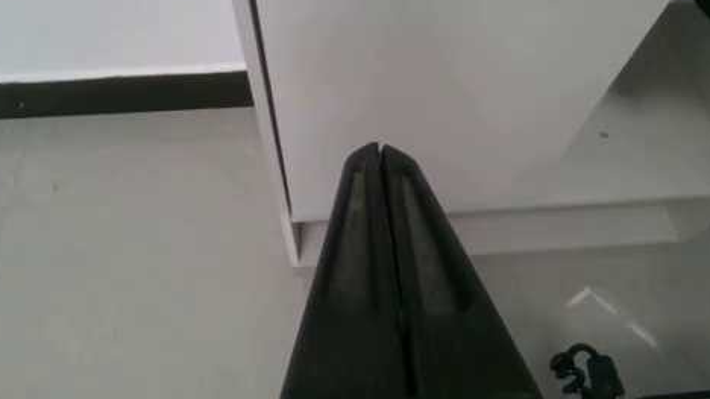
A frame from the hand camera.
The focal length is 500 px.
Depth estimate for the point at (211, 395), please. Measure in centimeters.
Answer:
~49.3 centimeters
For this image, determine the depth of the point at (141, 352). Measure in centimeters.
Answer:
~50.7 centimeters
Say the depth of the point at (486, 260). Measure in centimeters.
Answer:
~58.3 centimeters
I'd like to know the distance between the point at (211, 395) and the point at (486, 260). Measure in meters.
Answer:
~0.330 meters
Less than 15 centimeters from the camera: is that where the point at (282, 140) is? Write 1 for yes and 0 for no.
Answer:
0
